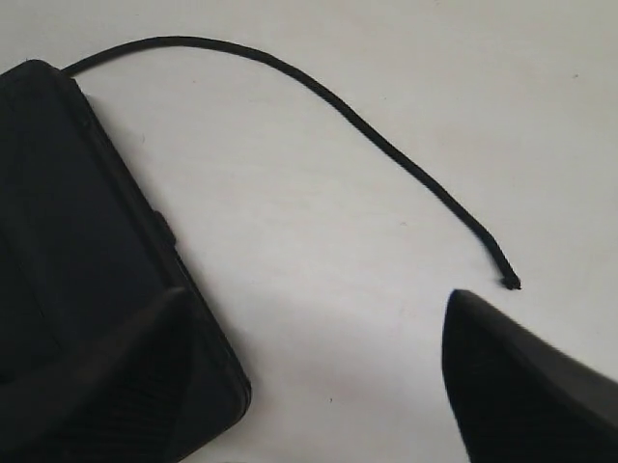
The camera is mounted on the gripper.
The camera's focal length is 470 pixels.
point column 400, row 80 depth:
0.379 m
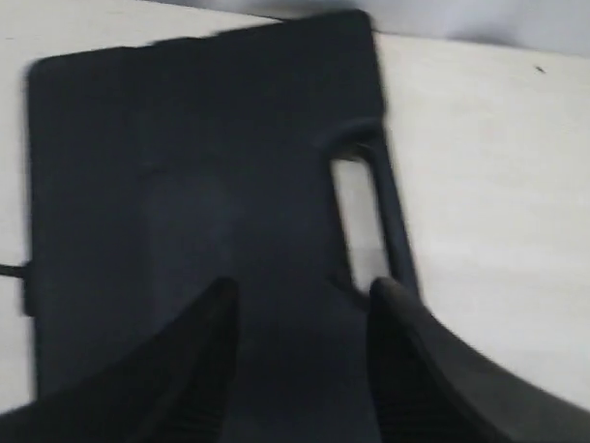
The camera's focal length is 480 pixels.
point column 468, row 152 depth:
0.348 m
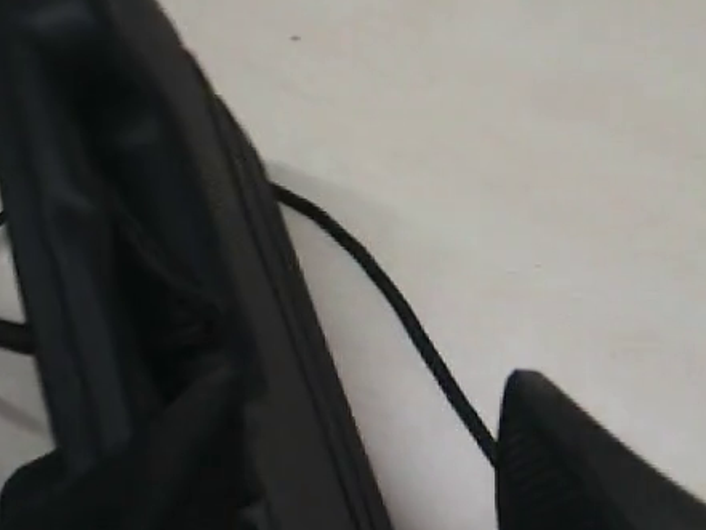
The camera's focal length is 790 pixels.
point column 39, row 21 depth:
0.229 m
